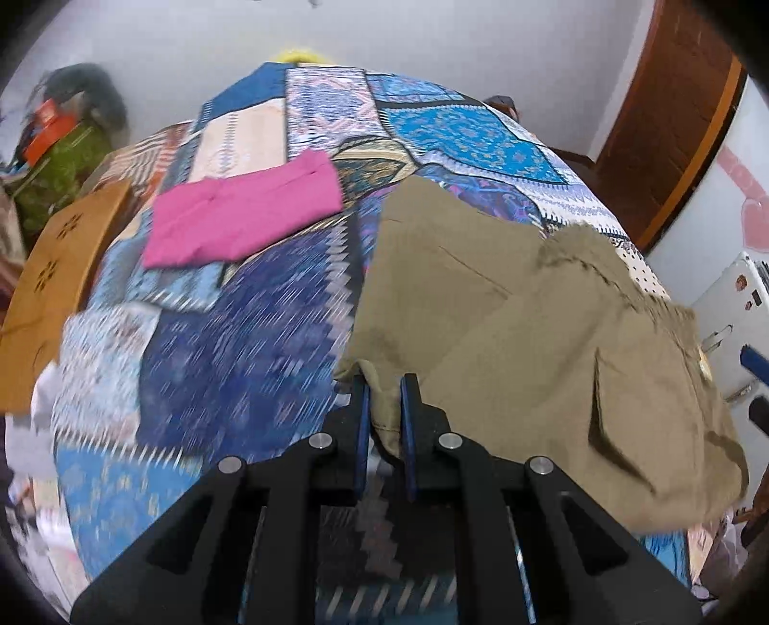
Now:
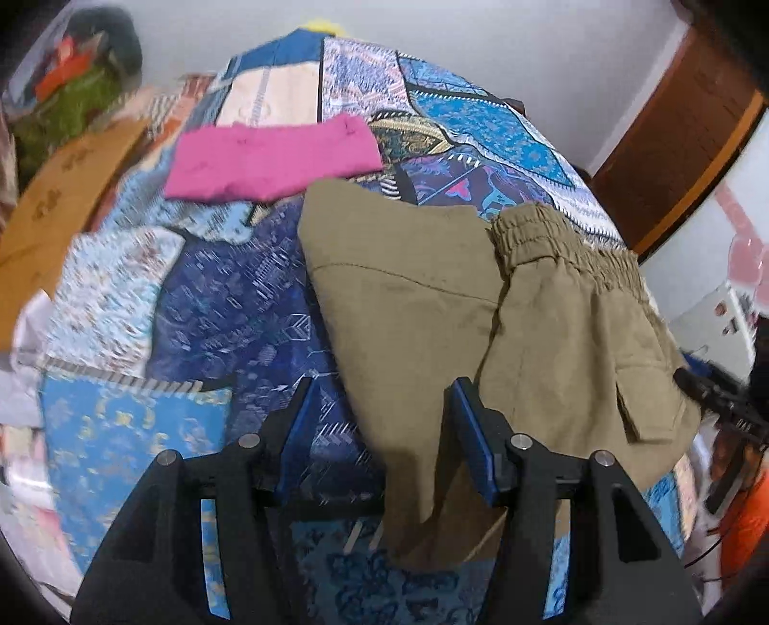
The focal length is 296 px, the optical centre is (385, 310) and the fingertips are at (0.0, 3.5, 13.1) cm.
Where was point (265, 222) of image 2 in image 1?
[228, 288]
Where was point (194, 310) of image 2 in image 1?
[171, 383]
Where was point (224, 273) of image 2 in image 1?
[192, 346]
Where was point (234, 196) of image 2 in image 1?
[205, 259]
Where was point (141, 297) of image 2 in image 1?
[126, 373]
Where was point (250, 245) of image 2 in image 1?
[213, 316]
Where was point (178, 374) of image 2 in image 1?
[163, 442]
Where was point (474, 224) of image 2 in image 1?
[417, 272]
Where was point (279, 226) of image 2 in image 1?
[236, 294]
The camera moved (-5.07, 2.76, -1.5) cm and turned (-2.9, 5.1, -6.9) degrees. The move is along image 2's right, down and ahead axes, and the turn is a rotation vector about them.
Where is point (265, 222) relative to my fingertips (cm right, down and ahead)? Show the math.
Same point in image 1: (228, 288)
Lens distortion: too large to triangulate
Depth ≈ 22.8 cm
Right of the camera ≈ -10.2 cm
Down from the camera ≈ -7.4 cm
Offset = (right, down, depth) - fingertips = (-10.2, -7.4, 22.8) - (0.0, 3.5, 13.1) = (-10.2, -10.9, 9.7) cm
Would closing now pinch that exact spot? no
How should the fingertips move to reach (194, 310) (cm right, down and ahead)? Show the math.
Same point in image 1: (171, 383)
Lens distortion: too large to triangulate
Depth ≈ 18.6 cm
Right of the camera ≈ -14.1 cm
Down from the camera ≈ 0.0 cm
Offset = (right, down, depth) - fingertips = (-14.1, 0.0, 18.6) - (0.0, 3.5, 13.1) = (-14.1, -3.5, 5.5) cm
Would closing now pinch that exact spot? no
